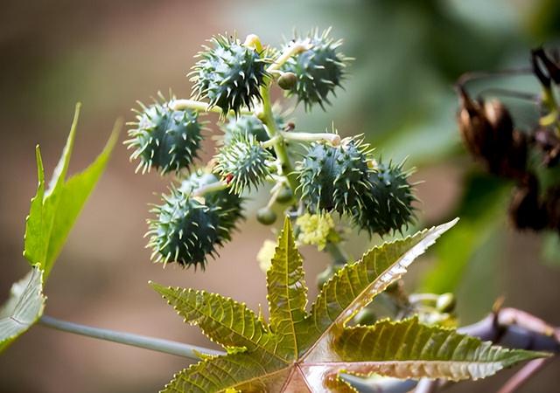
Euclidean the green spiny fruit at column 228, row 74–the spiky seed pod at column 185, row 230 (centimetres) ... 5
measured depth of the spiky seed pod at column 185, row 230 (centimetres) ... 35
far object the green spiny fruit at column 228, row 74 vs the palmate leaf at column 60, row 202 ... palmate leaf
